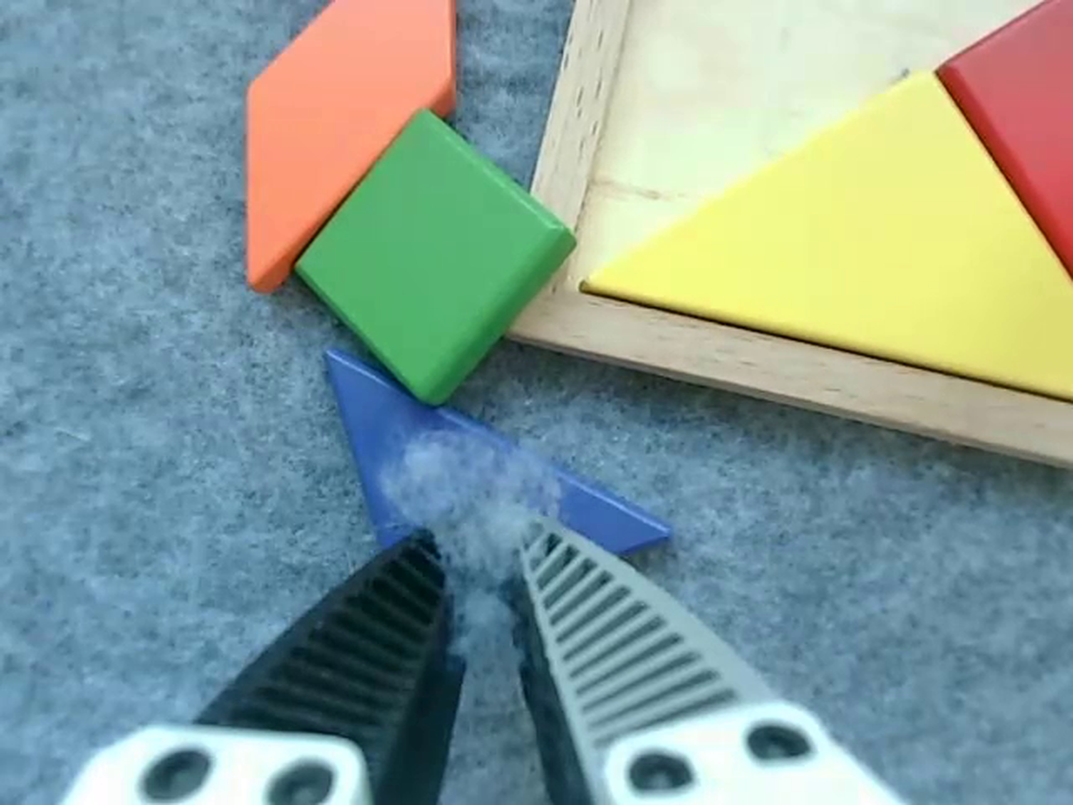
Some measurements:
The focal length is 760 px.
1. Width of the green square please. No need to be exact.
35 millimetres
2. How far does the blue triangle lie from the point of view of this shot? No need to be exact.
124 millimetres
